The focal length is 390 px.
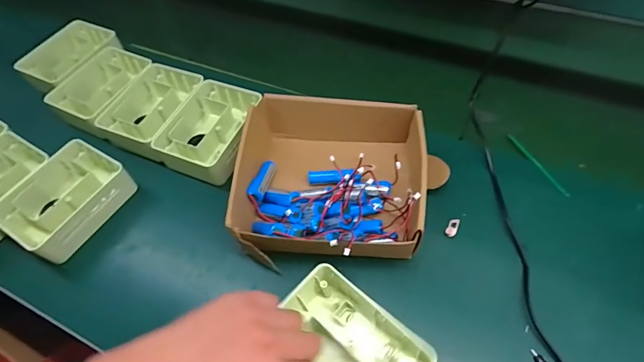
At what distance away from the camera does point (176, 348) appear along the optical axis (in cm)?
27.9

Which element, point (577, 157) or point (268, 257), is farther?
point (577, 157)

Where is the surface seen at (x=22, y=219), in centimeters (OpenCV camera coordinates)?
(-39.5, 5.1, 51.5)

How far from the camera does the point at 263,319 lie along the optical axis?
29.9 centimetres

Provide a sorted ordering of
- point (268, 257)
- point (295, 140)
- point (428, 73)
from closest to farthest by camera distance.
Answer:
point (268, 257) < point (295, 140) < point (428, 73)

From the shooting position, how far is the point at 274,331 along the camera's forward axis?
29.8 cm

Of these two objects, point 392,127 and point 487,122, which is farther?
point 487,122

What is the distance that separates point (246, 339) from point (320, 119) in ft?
1.070

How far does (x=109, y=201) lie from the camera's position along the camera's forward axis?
51.7cm

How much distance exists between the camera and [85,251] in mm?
517

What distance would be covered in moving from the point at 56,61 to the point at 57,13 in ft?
1.689

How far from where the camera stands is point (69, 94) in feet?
2.026

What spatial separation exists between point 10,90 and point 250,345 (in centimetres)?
107.7

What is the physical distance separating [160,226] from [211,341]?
0.901ft

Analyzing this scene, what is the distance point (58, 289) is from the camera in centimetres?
53.6

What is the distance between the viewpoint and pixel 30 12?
99.1 centimetres

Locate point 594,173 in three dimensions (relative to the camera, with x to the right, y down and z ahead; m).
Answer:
(0.367, -0.010, 0.515)

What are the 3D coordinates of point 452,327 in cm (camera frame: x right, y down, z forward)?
(14.7, 16.6, 43.2)

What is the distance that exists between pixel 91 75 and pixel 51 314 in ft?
1.236

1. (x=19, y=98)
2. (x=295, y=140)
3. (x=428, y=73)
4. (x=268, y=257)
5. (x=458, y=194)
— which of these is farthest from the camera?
(x=428, y=73)

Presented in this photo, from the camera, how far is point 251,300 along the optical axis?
31.0cm

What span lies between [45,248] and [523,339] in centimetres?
54.9

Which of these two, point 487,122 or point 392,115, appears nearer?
point 392,115
